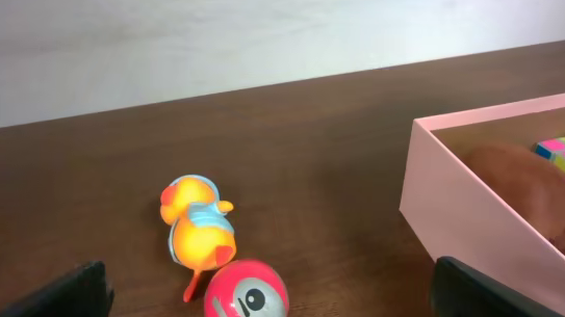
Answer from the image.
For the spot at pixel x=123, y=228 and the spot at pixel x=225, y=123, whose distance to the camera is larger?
The spot at pixel x=225, y=123
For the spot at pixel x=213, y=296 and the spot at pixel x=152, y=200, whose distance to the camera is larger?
The spot at pixel x=152, y=200
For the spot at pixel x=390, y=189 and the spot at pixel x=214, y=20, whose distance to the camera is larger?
The spot at pixel x=214, y=20
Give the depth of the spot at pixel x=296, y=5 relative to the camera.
0.564 metres
